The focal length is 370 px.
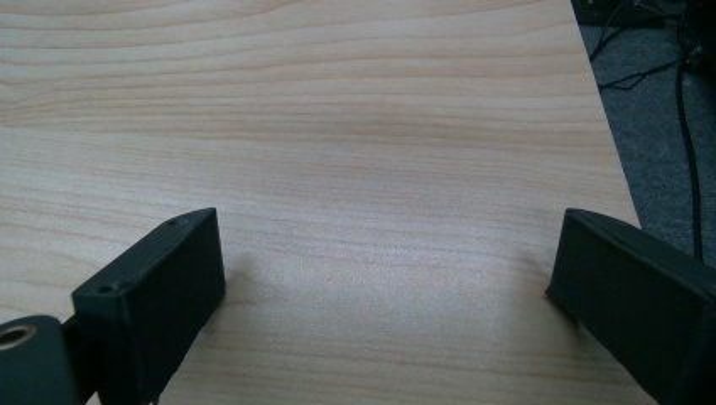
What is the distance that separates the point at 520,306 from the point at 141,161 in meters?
0.126

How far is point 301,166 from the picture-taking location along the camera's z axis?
121 millimetres

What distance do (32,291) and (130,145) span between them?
0.051 m

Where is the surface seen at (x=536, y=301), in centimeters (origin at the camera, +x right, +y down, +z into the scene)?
(5.0, 2.7, 10.2)

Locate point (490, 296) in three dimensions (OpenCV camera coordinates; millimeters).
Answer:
(37, 26, 102)

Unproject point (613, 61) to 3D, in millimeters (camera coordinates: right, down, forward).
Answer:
(762, -421, 1075)

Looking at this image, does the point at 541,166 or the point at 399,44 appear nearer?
the point at 541,166

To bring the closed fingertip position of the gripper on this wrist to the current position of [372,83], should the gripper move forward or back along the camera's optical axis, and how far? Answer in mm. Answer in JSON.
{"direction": "forward", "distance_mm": 24}

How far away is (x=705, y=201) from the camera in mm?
866

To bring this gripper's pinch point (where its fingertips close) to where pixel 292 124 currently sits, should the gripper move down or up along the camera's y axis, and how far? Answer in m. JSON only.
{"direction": "up", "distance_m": 0.036}

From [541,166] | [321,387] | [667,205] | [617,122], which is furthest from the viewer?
[617,122]

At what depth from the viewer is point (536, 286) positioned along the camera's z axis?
103 mm

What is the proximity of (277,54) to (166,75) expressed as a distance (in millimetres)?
43

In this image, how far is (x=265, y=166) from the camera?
120 mm

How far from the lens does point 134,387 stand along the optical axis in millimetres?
60

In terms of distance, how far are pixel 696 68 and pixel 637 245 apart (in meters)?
1.383

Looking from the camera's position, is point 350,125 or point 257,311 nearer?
point 257,311

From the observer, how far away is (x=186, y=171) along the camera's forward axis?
0.119 metres

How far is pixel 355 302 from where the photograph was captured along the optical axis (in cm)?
10.1

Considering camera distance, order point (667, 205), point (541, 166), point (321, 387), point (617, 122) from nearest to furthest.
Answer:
point (321, 387) < point (541, 166) < point (667, 205) < point (617, 122)

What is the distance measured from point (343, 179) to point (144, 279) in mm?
68

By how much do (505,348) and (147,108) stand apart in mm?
140

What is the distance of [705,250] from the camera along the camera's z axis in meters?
0.812

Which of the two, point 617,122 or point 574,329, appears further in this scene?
point 617,122

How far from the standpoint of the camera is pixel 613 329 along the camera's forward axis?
7.2 cm

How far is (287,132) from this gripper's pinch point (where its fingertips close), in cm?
4.8

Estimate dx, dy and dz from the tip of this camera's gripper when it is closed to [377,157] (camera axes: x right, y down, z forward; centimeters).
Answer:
(-0.2, -2.3, 1.0)
